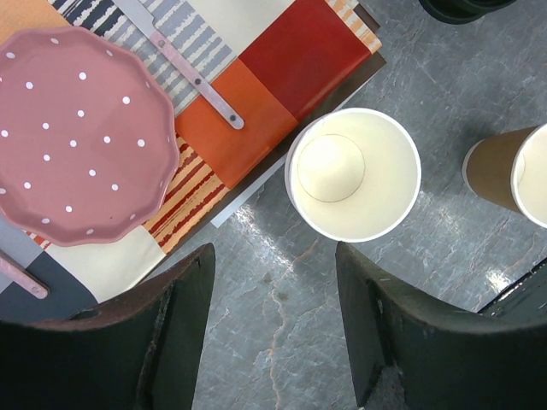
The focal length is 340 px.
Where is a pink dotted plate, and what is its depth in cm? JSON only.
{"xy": [90, 151], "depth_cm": 31.7}
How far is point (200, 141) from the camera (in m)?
0.33
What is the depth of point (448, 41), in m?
0.32
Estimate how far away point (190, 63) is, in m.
0.31
